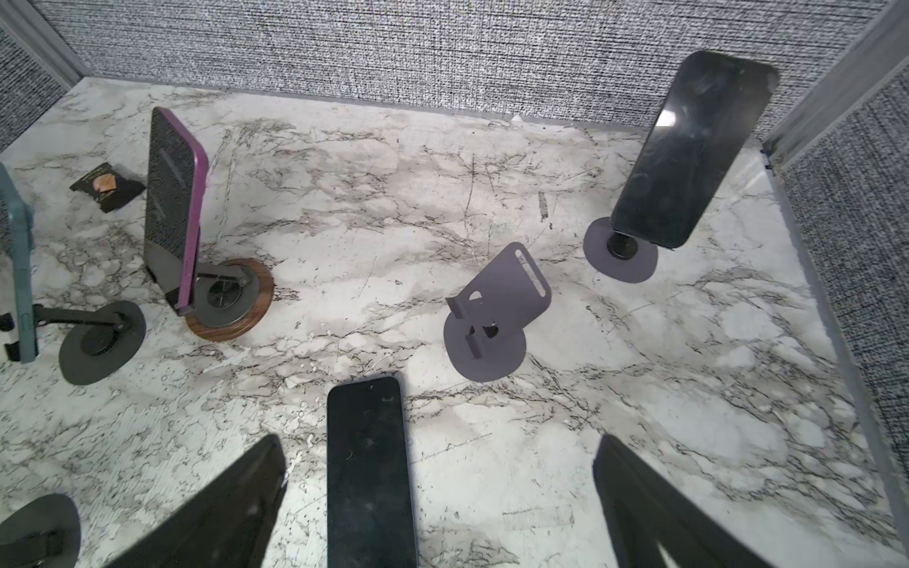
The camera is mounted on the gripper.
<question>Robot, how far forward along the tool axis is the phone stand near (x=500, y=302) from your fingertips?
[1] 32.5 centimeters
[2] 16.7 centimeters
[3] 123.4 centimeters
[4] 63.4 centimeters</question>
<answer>2</answer>
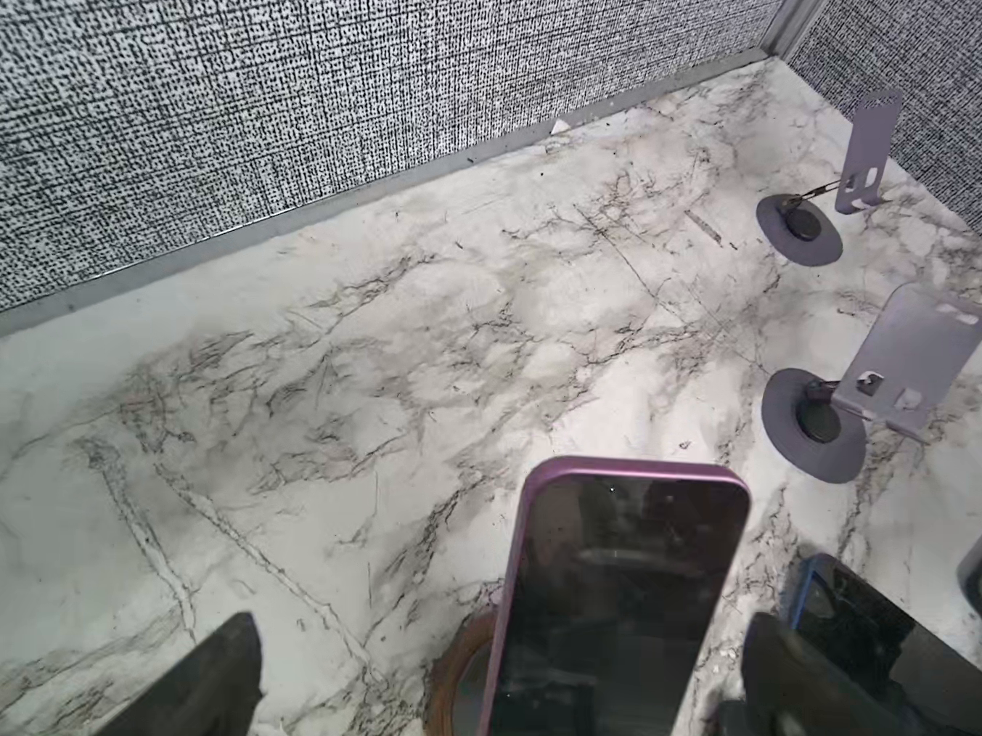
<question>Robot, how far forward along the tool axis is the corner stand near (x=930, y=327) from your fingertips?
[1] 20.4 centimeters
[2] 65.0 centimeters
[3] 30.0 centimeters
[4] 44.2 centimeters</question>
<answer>1</answer>
